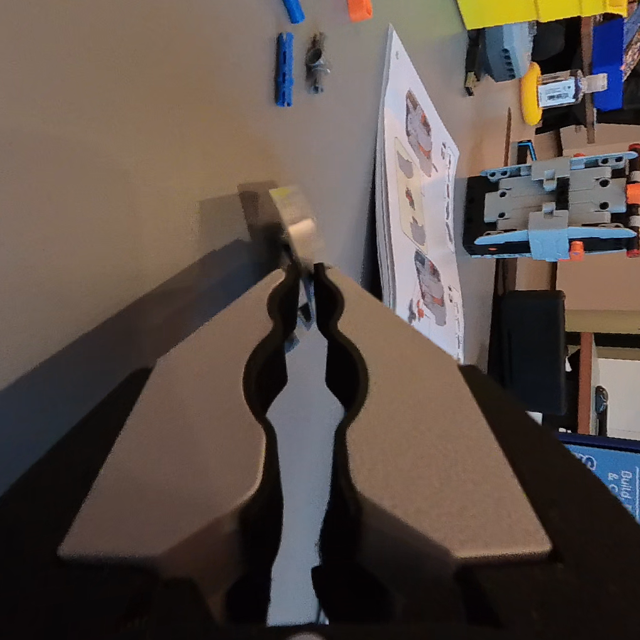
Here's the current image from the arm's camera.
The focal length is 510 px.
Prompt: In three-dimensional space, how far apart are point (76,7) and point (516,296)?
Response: 45.5 cm.

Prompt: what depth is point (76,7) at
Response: 10.6 cm.

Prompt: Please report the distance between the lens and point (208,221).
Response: 14.3 cm.

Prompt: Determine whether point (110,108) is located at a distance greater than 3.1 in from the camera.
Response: Yes.

